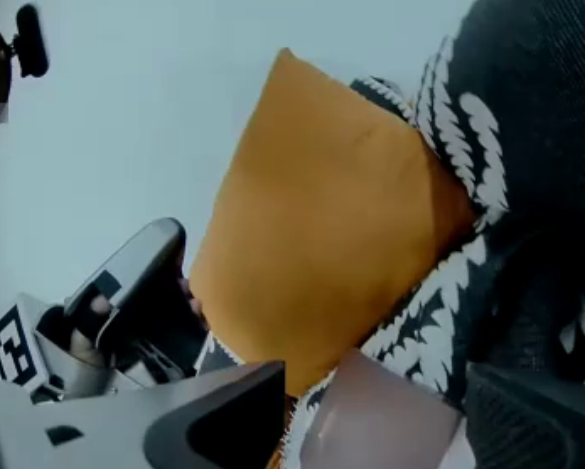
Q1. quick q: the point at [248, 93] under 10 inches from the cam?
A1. no

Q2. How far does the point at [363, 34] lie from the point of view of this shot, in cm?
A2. 45.9

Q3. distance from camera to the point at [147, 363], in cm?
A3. 18.9

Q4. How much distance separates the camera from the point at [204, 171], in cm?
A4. 63.6

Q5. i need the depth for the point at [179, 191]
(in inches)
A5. 26.4

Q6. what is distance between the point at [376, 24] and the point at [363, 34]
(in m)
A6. 0.039

